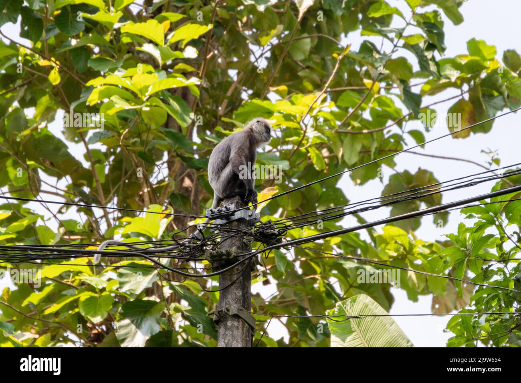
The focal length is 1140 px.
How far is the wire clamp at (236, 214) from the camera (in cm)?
794.9
